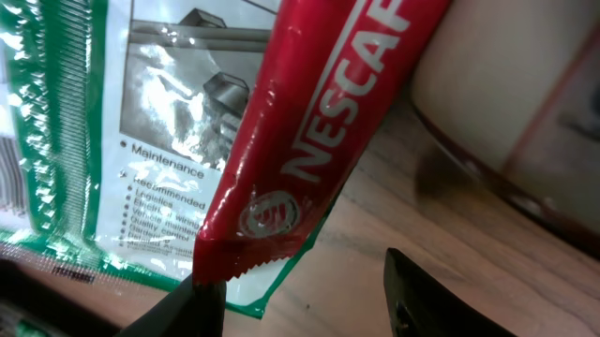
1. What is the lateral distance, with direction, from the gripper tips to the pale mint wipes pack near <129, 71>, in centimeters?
Should be 3.7 cm to the left.
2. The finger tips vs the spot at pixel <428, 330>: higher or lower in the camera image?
The finger tips are higher in the camera image.
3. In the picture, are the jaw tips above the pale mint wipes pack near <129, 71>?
No.
